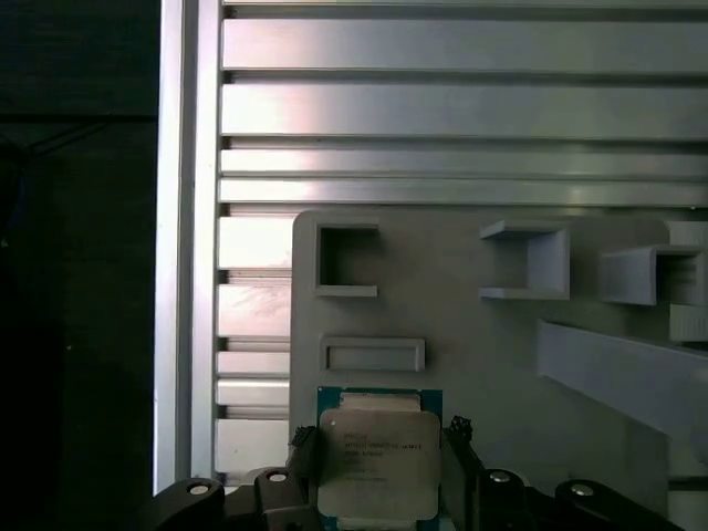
The depth of the cpu seen at (378, 466) is 153 millimetres.
From where the picture was taken, point (45, 154) is about 1114 millimetres away.
Between point (579, 322) and point (28, 261), the object deeper in the scene is point (28, 261).
Point (594, 222) lies at a distance from the cpu seen at (378, 466) of about 190 millimetres.
For point (21, 178) versus point (594, 222), the deeper object is point (21, 178).
From the viewpoint of this photo, point (335, 263) is 252 millimetres away.
The estimated depth of point (495, 245) from the camera is 250 millimetres.
